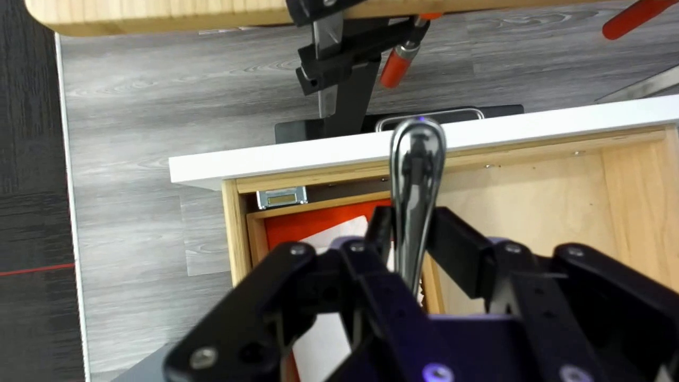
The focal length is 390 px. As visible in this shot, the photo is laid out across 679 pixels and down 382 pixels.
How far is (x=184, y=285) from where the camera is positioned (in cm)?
109.2

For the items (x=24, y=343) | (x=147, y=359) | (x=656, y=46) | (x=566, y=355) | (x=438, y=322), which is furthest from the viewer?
(x=656, y=46)

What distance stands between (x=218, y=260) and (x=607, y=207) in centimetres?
94.7

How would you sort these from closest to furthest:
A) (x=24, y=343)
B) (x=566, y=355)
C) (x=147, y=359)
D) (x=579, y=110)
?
(x=566, y=355)
(x=579, y=110)
(x=147, y=359)
(x=24, y=343)

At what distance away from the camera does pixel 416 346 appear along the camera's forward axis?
76 millimetres

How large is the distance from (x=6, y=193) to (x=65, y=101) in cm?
30.6

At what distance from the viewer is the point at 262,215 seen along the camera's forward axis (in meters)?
0.328

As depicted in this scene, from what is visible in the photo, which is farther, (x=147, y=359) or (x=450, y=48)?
(x=450, y=48)

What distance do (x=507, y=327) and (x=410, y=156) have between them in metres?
0.084

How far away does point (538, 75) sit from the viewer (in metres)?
1.144

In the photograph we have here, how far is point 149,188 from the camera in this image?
43.39 inches

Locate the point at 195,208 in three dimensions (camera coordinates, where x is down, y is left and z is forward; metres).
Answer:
(0.045, 0.414, 1.100)

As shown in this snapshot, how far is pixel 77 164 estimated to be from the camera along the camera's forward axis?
1103 millimetres

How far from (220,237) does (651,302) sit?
42.77 inches

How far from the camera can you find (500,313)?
0.331 ft

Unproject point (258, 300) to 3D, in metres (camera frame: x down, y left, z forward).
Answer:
(0.028, 0.021, 0.099)

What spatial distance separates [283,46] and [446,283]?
940mm

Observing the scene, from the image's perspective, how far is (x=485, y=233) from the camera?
0.394 meters

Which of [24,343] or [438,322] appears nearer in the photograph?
[438,322]

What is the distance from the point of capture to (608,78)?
3.760ft

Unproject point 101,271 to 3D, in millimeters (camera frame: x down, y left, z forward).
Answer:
(223, 674, 1090)

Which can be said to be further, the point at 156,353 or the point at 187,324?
the point at 187,324

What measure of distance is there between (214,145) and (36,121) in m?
0.508
